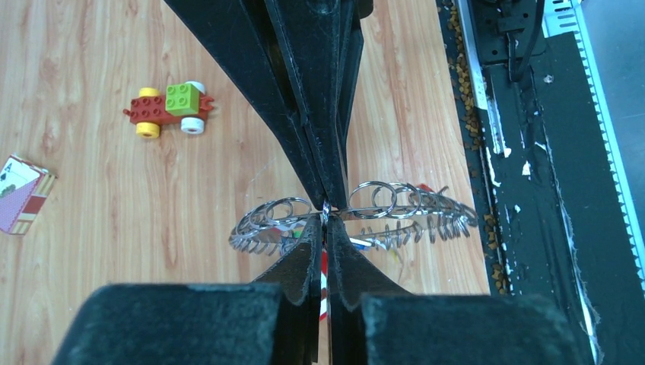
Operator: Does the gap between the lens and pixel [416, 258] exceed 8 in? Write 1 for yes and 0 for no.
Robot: 1
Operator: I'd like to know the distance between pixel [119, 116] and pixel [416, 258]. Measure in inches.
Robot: Roughly 17.1 in.
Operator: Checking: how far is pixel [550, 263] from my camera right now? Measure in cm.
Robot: Roughly 33.3 cm.
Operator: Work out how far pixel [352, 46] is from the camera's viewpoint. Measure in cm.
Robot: Close to 13.9 cm.
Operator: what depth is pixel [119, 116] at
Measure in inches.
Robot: Approximately 17.8 in.
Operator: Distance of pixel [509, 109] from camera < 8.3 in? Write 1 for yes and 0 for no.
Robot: 0
